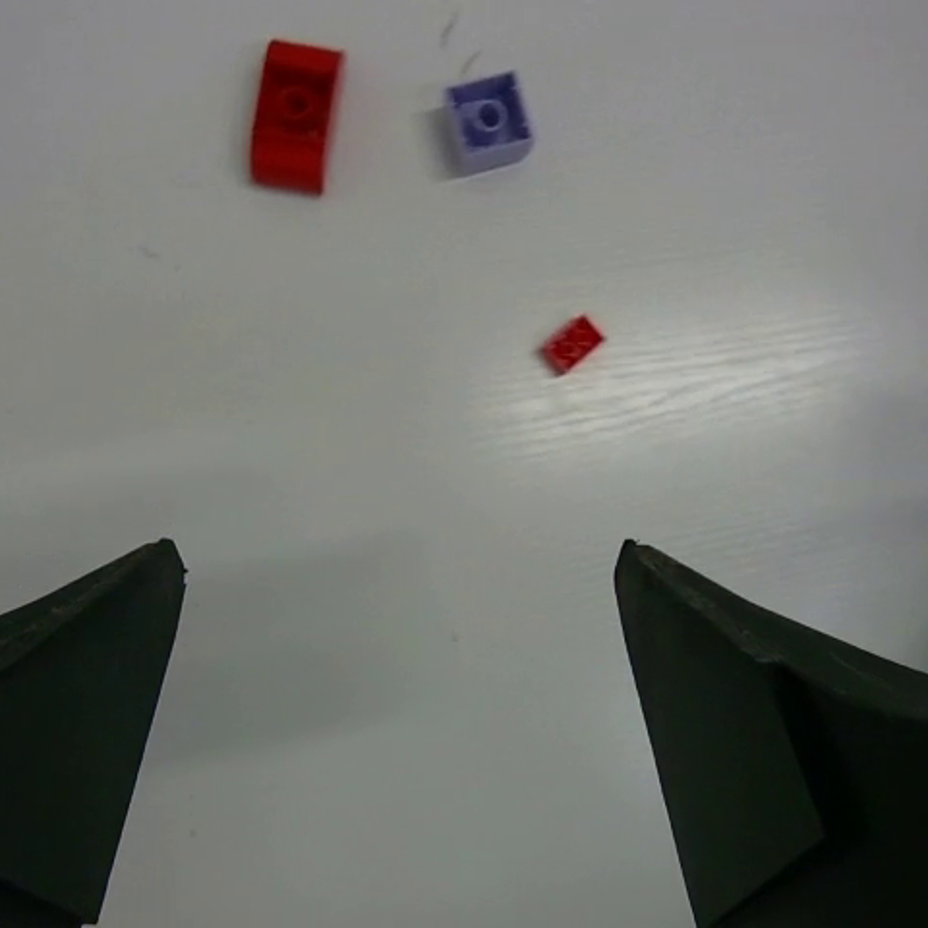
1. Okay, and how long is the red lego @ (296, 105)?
2.3 inches
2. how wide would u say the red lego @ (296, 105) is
1.3 inches
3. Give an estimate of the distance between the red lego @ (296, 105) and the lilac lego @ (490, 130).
3.3 inches
